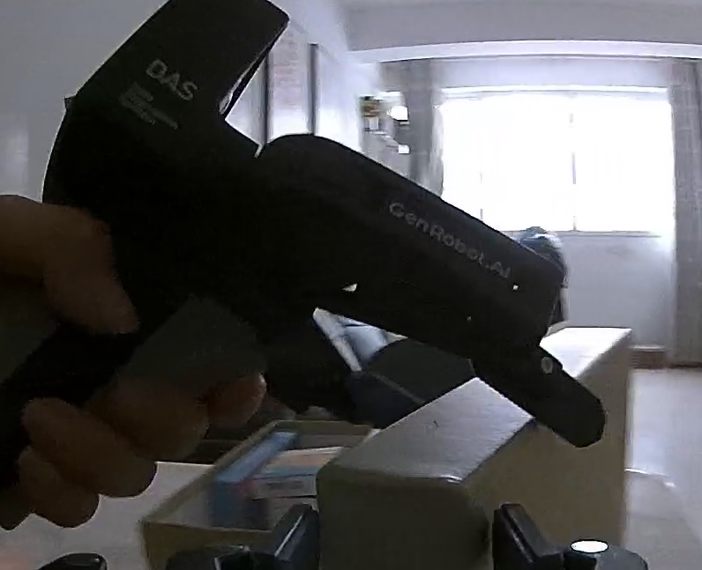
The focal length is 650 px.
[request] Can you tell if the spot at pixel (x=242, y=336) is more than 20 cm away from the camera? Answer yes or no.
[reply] no
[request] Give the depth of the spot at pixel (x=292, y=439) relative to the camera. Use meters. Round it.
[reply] 0.68 m.
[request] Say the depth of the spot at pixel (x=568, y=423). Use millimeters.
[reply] Its depth is about 166 mm.
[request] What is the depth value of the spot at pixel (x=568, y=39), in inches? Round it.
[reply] It's roughly 146 in from the lens.
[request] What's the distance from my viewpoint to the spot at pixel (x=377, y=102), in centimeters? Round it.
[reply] 433 cm from the camera.
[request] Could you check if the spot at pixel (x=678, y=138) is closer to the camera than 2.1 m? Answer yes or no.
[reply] no
